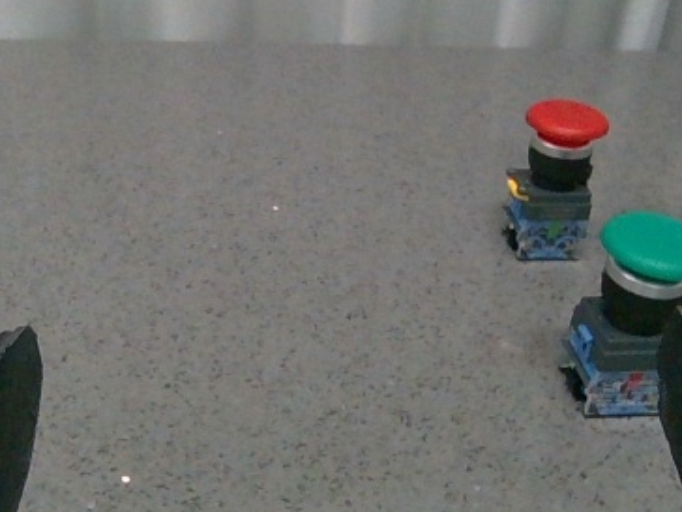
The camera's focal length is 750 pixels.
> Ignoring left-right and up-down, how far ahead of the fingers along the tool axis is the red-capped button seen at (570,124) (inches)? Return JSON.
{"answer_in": 9.7}
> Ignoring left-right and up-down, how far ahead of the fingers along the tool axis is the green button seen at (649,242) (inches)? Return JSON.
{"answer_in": 5.8}
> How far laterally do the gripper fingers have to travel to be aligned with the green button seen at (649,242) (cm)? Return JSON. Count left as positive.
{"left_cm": -13.1}
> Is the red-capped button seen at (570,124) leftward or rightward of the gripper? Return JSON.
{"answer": "right"}
